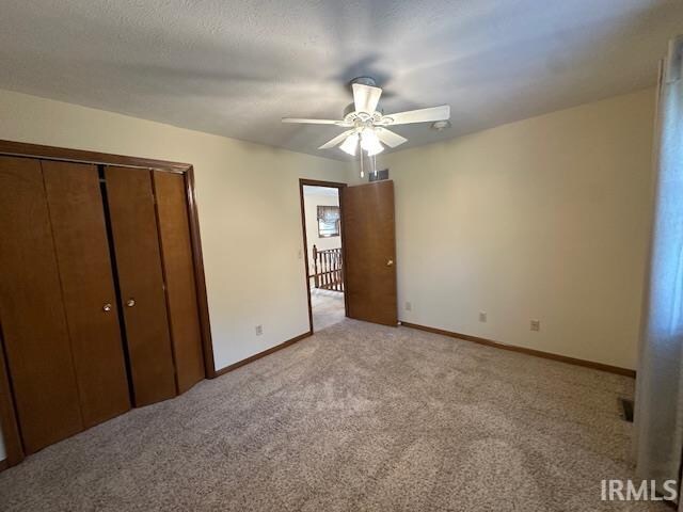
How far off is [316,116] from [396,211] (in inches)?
69.8

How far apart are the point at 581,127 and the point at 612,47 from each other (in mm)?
1027

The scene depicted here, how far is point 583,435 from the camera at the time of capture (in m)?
1.77

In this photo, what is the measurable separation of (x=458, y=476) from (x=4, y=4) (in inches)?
118

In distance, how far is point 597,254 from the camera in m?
2.47

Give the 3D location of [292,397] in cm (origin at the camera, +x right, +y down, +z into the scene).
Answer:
(-41, 119, 235)

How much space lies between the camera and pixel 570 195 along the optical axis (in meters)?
2.54

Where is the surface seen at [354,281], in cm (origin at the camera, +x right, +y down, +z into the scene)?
(20, 38, 420)

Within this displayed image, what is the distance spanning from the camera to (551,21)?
1.33 m

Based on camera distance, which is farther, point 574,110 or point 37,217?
point 574,110

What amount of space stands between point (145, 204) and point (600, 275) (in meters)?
3.94

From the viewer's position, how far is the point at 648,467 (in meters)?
1.42

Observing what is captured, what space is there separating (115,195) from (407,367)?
2898 mm

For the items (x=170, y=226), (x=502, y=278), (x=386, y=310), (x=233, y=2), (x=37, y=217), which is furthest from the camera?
(x=386, y=310)

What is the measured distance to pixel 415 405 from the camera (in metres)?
2.16

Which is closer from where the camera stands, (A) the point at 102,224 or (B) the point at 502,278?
(A) the point at 102,224

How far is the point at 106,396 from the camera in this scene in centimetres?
216

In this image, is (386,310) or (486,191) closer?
(486,191)

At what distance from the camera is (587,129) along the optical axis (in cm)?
240

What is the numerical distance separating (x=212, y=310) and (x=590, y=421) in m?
3.11

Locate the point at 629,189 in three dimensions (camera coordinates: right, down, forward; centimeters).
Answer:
(235, -54, 228)

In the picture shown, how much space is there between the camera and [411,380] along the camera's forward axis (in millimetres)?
2514

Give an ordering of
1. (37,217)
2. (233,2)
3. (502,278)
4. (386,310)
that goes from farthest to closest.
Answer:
(386,310)
(502,278)
(37,217)
(233,2)
